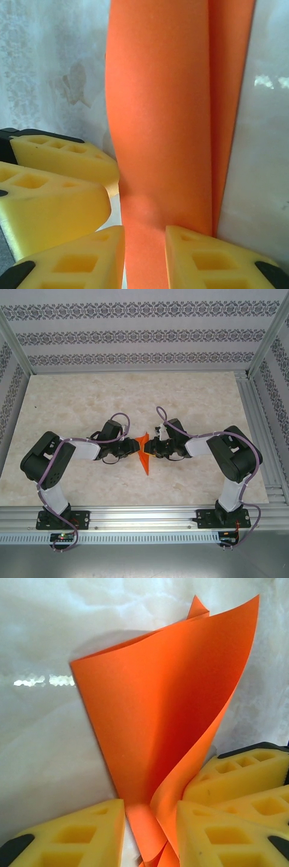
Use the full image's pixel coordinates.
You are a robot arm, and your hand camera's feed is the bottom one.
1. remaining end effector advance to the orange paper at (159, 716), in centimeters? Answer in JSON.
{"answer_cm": 2.1}
